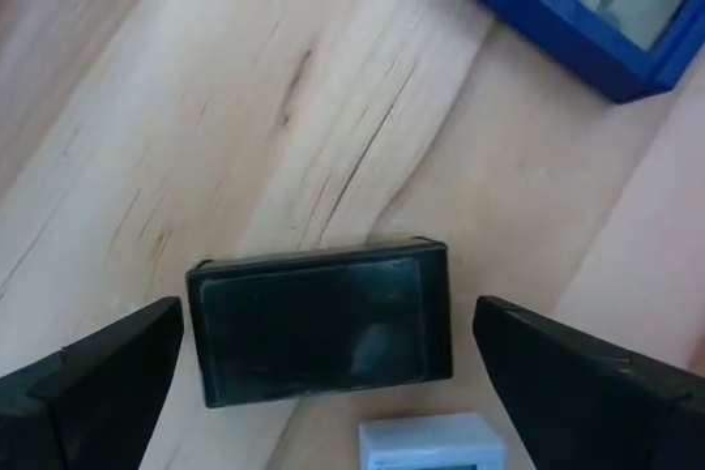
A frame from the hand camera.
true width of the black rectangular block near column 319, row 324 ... 3 centimeters
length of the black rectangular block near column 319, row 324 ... 6 centimeters
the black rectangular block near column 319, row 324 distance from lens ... 10 centimeters
